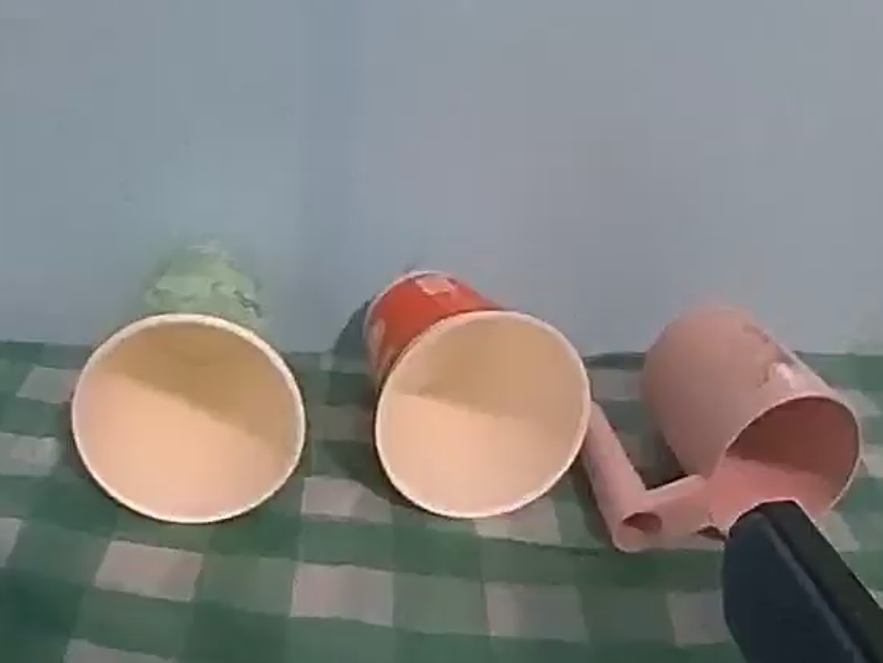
- Not the pixel distance, the real one: how far is the pink mug seen at (747, 414) from the green paper cup seen at (183, 408)?
- The pink mug seen at (747, 414) and the green paper cup seen at (183, 408) sit about 23.1 cm from each other.
- Any idea how wide the green paper cup seen at (183, 408) is?
- The green paper cup seen at (183, 408) measures 8.7 cm across.
- What is the distance between the camera and the green paper cup seen at (183, 408)?
- Along the camera's viewing axis, the green paper cup seen at (183, 408) is 40.2 cm out.
- In this picture, how far from the camera is the pink mug seen at (747, 414)?
- The estimated depth of the pink mug seen at (747, 414) from the camera is 35.3 cm.
